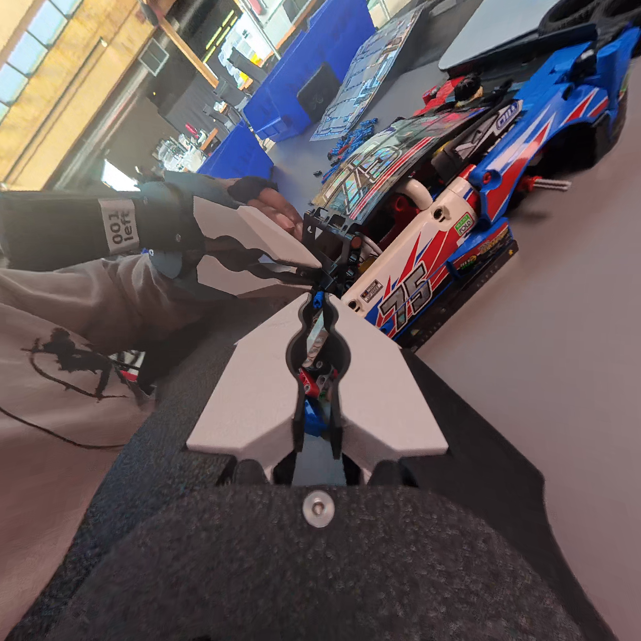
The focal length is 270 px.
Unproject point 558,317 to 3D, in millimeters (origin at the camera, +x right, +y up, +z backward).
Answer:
(107, 1, -121)

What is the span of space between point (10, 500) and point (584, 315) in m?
0.367

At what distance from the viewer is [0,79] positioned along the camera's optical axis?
4123 millimetres

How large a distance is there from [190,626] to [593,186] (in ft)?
0.717

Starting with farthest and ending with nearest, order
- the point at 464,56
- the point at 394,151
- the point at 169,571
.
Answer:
1. the point at 464,56
2. the point at 394,151
3. the point at 169,571

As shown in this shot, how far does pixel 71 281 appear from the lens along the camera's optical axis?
339mm

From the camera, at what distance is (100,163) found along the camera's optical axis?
194.19 inches

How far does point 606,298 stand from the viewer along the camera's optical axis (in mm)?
113

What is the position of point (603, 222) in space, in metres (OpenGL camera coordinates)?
(0.134, 0.046, -0.127)

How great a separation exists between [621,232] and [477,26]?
0.333m

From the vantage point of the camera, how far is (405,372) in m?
0.085

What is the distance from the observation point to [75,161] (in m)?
4.855

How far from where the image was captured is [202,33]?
4797mm

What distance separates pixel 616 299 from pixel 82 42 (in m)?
7.517

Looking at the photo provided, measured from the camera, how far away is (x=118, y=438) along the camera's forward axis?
27.2 centimetres

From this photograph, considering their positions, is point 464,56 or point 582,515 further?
point 464,56

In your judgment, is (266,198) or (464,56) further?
(464,56)

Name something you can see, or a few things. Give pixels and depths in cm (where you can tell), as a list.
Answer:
- blue pin (317, 301)
- printed sheet (367, 79): 41.3 cm
- tabletop (537, 381): 11.5 cm
